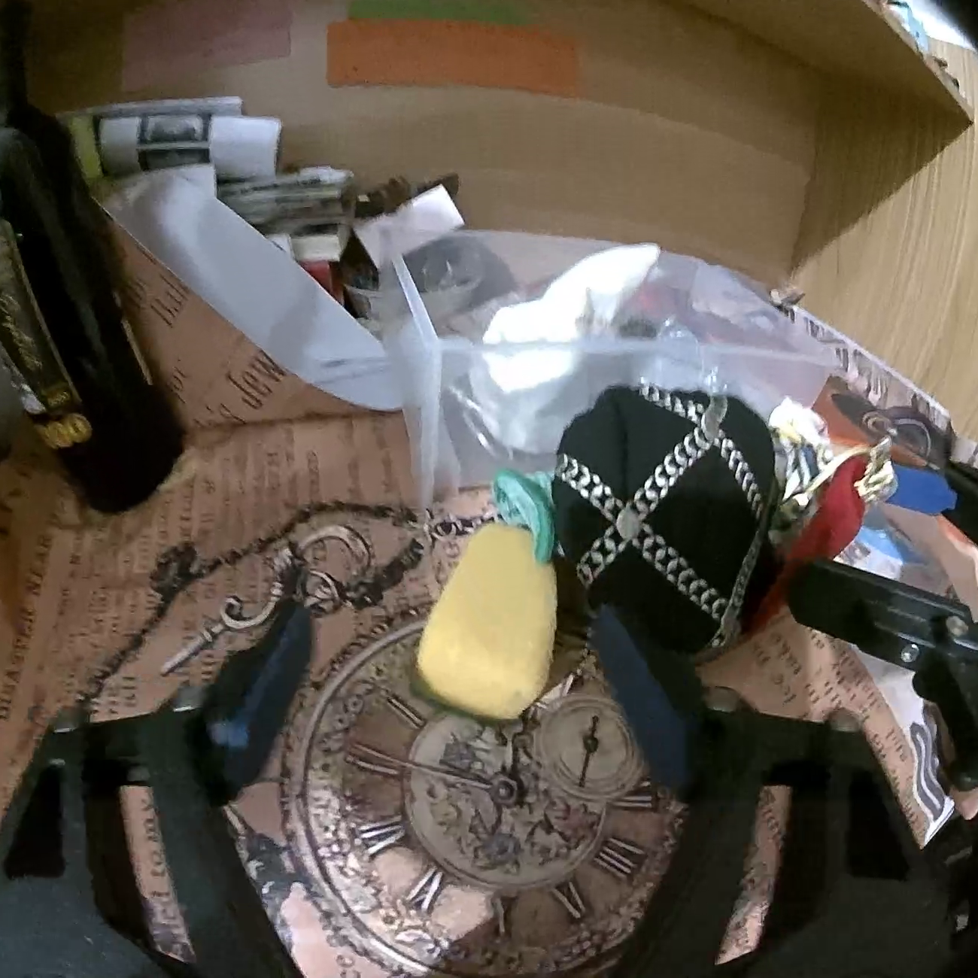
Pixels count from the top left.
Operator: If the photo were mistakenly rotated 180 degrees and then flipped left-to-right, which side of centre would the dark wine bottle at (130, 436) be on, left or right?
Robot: Left.
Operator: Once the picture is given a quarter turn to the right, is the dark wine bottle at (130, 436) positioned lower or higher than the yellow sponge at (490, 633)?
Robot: Higher.
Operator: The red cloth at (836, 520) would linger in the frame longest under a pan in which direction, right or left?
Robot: Right.
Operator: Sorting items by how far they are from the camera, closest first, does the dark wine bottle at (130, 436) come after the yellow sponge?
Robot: Yes.
